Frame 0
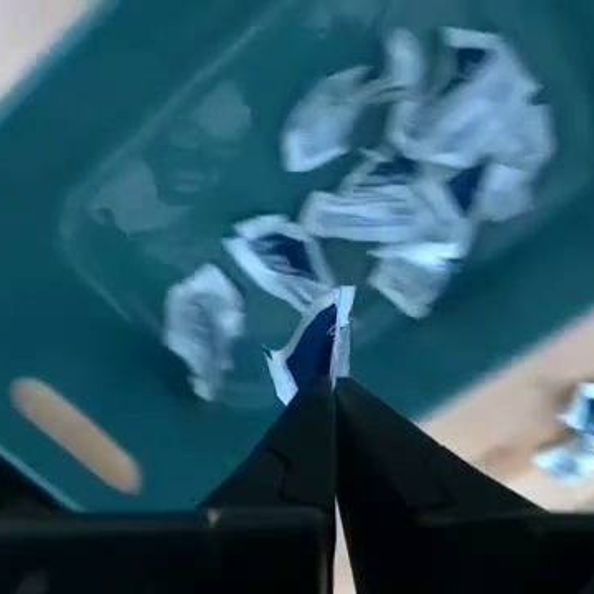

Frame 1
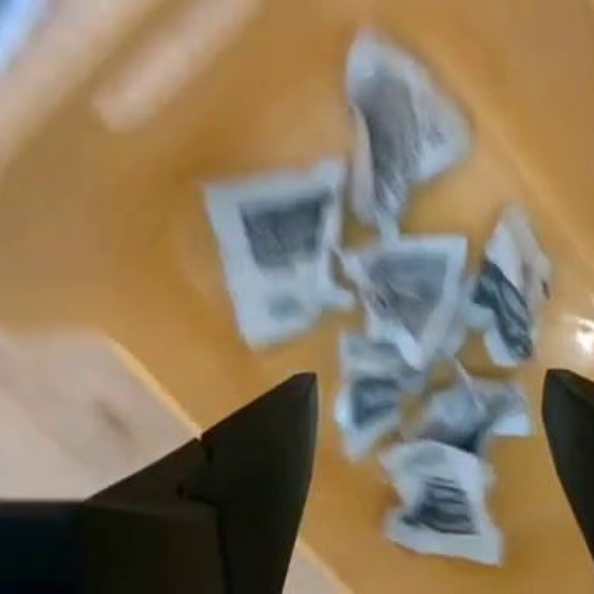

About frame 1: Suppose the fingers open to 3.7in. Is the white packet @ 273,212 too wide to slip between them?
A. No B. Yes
A
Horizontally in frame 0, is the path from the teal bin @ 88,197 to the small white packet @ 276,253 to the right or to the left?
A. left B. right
B
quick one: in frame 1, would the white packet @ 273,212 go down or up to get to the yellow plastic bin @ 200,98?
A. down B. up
B
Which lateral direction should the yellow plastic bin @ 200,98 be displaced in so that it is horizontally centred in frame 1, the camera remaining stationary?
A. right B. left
A
